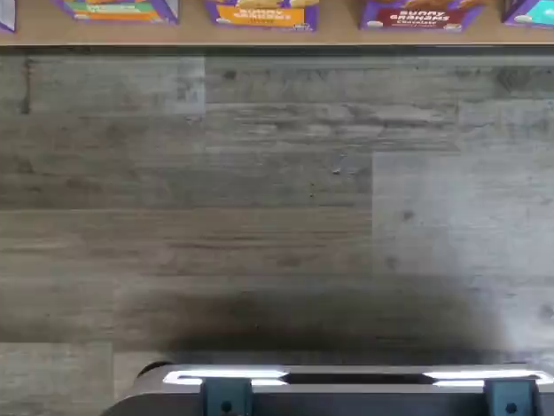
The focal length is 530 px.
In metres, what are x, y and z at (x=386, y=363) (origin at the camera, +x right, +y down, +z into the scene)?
(0.162, 0.229, 0.786)

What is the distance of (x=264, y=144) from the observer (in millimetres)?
796

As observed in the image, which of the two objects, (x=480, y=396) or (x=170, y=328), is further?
(x=170, y=328)

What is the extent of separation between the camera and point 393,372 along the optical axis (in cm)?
53.5

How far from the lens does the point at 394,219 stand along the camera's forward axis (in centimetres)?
78.8

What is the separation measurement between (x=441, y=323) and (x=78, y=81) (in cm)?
64.7

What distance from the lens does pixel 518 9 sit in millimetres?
667

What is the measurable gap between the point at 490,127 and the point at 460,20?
181 mm

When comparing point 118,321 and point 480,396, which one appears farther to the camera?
point 118,321

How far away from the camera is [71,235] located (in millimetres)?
806

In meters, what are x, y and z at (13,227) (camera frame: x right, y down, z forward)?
(-0.394, 0.029, 0.810)

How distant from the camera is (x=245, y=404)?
0.47m

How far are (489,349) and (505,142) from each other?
304 mm

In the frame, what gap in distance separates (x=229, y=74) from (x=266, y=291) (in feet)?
1.07

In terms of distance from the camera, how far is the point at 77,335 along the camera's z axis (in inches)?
31.69

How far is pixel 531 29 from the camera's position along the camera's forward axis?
718mm

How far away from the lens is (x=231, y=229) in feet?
2.61

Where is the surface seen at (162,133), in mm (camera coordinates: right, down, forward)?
(-170, -111, 802)

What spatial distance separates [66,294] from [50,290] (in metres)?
0.02

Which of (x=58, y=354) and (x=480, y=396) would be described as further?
(x=58, y=354)

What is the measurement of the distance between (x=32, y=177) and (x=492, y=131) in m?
0.68
